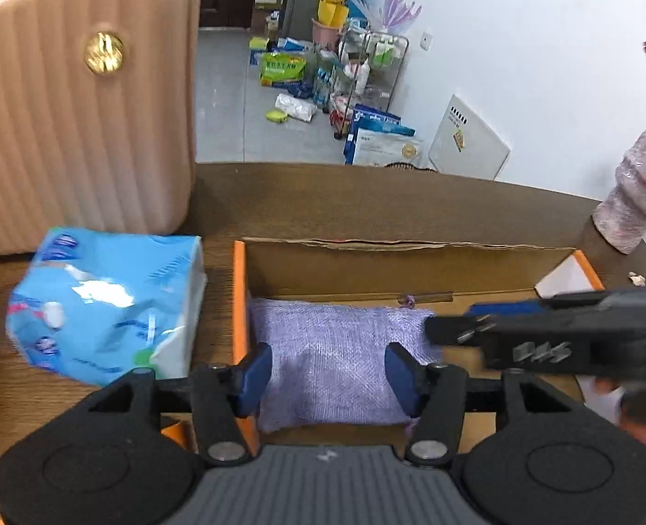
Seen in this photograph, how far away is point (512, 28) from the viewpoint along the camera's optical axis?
86.6 centimetres

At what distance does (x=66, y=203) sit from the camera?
0.207m

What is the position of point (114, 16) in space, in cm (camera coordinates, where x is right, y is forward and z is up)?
(-11.4, 12.6, 13.4)

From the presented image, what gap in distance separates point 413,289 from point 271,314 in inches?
5.05

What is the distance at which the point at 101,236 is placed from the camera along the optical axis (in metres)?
0.209

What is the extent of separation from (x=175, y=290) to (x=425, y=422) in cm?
17.0

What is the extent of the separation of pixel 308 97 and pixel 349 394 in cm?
236.3

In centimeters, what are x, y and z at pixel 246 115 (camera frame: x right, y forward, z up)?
(-46.3, 193.4, 88.7)

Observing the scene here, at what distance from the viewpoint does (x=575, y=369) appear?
0.107 metres

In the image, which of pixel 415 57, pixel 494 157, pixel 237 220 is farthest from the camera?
pixel 415 57

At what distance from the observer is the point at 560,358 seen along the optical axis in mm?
113

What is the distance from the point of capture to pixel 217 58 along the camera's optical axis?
102.25 inches

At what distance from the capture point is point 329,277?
0.251m

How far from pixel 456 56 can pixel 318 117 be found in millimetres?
1038

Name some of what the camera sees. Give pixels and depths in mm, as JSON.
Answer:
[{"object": "cardboard box", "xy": [391, 262], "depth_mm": 252}]

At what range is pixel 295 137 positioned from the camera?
1.858 meters

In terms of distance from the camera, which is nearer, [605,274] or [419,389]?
[419,389]

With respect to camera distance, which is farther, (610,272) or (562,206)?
(562,206)
